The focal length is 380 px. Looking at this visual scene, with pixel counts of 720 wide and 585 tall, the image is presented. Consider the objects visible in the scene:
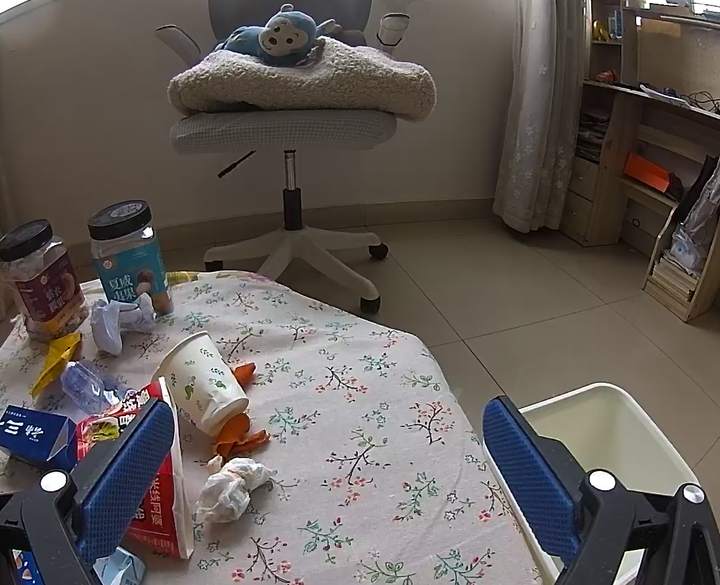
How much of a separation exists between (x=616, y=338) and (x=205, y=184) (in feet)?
4.716

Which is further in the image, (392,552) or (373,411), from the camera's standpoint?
(373,411)

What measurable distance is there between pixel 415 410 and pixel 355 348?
0.117 m

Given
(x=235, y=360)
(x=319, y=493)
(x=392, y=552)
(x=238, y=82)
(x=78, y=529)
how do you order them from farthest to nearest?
(x=238, y=82)
(x=235, y=360)
(x=319, y=493)
(x=392, y=552)
(x=78, y=529)

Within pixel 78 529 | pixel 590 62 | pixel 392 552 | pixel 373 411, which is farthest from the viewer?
pixel 590 62

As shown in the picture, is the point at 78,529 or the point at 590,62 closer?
the point at 78,529

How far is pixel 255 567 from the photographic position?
0.224 m

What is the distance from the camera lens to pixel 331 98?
657 mm

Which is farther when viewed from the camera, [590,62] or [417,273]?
[590,62]

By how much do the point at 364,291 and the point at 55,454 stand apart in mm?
783

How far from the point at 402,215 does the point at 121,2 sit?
54.52 inches

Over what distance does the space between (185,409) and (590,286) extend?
1.300 m

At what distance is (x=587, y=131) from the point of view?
1.296 meters

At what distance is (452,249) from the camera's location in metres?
1.350

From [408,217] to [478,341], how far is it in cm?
78.2

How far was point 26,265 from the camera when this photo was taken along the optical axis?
362mm

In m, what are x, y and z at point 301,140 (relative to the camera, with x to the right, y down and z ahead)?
(-0.111, -0.299, 0.702)

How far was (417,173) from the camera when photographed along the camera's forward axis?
1.483m

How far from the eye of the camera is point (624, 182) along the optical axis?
4.284 ft

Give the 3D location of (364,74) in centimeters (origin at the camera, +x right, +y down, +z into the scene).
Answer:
(1.4, -41.6, 64.3)

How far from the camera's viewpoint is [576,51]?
1.089 m

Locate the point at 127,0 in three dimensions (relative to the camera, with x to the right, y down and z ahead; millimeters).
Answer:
(-758, -1001, 814)

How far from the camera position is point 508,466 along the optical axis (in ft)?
0.298
